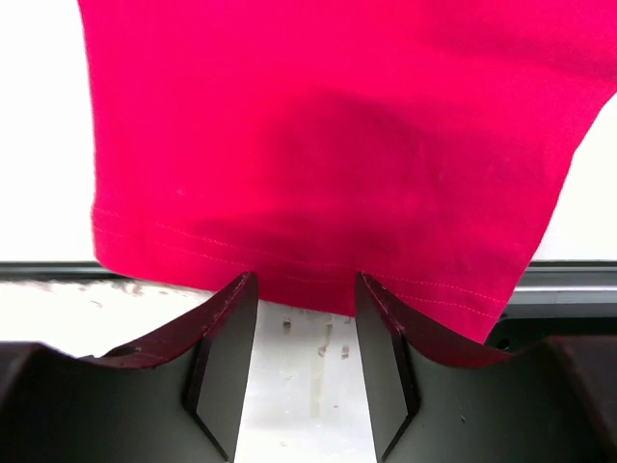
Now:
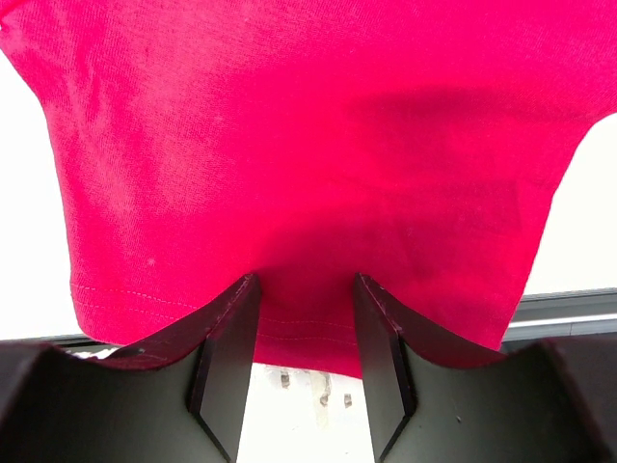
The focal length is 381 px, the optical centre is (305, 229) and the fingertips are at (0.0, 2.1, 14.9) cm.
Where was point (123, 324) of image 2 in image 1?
[143, 257]
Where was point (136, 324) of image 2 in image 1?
[156, 258]
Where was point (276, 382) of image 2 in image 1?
[277, 332]
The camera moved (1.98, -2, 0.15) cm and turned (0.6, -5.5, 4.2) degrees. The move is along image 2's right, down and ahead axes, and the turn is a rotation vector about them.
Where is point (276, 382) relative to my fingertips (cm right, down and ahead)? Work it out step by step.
Match in image 1: (277, 332)
Lens distortion: small
Corrected for the turn = (277, 332) rotated by (-0.6, 5.5, -4.2) degrees = (321, 337)
Parallax in x = 321 - 276 = 45 px
Pixels from centre = 321 - 305 = 16 px
Depth = (focal length * move right - pixels from centre * move ahead) / parallax = (381 * 1.98 - 16 * 0.15) / 45 = (754.38 - 2.4) / 45 = 751.98 / 45 = 16.7 cm
Right of the camera = (x - centre x) * depth / focal length = (276 - 305) * 16.7 / 381 = -1.3 cm
Down from the camera = (y - centre y) * depth / focal length = (382 - 229) * 16.7 / 381 = 6.7 cm
From the fingertips = (right, down, depth) - fingertips = (-1.3, 6.7, 16.7) - (0.0, 2.1, 14.9) = (-1.3, 4.6, 1.8) cm
Is that point where the fingertips would close? no
